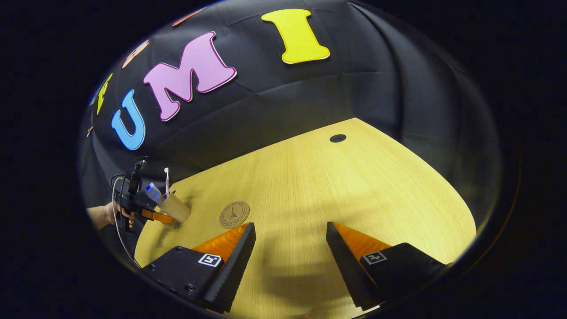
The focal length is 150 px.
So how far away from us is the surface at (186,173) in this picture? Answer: Around 25.2 inches.
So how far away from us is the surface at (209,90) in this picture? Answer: Around 15.2 inches.
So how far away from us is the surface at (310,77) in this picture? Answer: Around 15.6 inches.
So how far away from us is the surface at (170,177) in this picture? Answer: Around 25.1 inches.
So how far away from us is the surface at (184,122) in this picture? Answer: Around 17.5 inches.
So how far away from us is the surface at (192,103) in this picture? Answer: Around 15.9 inches.
